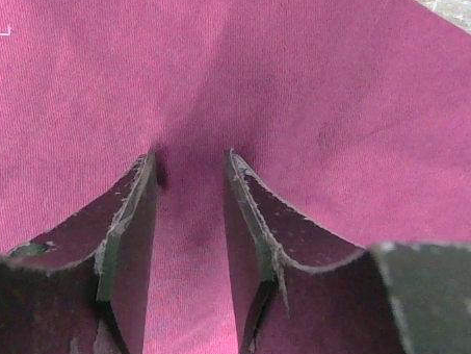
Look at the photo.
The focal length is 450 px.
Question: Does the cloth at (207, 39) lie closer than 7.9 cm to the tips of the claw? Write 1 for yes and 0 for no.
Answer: 1

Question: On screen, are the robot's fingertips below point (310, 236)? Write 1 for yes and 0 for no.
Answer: 0

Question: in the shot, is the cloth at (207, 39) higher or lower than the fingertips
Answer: higher

